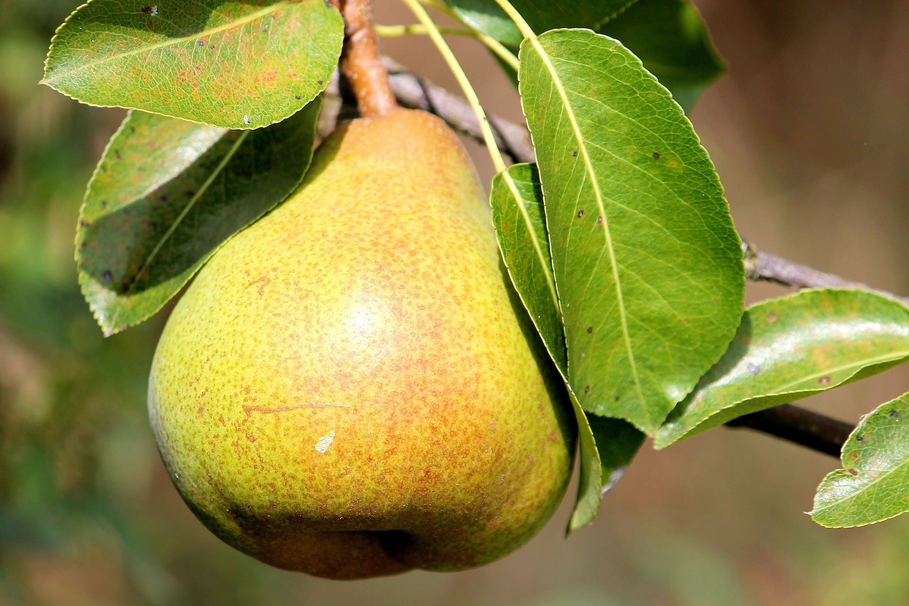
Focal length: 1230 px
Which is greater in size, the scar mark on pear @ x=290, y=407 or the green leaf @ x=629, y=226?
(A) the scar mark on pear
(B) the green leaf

(B)

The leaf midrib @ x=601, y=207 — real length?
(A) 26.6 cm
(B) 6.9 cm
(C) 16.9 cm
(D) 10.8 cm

(B)

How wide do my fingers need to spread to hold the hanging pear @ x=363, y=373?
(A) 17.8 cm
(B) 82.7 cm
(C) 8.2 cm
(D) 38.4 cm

(C)

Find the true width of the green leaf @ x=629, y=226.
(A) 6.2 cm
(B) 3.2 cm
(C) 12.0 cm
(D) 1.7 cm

(B)

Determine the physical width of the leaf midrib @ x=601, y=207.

0.1 cm

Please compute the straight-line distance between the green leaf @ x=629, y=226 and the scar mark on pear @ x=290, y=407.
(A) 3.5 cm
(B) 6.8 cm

(B)

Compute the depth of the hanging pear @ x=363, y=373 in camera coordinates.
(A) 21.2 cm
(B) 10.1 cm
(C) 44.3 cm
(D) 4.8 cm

(A)

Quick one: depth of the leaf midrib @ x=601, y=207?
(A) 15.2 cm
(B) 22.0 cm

(B)

